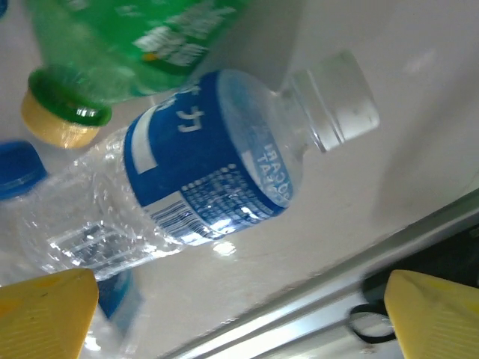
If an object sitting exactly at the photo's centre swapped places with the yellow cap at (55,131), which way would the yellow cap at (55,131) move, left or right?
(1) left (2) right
(2) right
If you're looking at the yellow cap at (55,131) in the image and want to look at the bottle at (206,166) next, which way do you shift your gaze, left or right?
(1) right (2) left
(1) right
